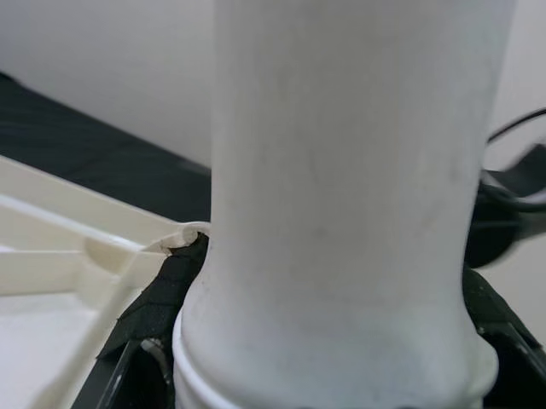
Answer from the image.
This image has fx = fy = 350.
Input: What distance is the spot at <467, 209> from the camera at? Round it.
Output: Roughly 7 centimeters from the viewpoint.
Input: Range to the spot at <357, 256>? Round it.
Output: Maybe 6 centimeters.
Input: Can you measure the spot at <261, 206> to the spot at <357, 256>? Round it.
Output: Straight line: 2 centimeters.
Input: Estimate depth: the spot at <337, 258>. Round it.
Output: Looks like 6 centimeters.
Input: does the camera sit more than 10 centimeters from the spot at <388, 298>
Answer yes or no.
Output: no
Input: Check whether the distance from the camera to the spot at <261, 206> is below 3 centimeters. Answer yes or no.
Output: no
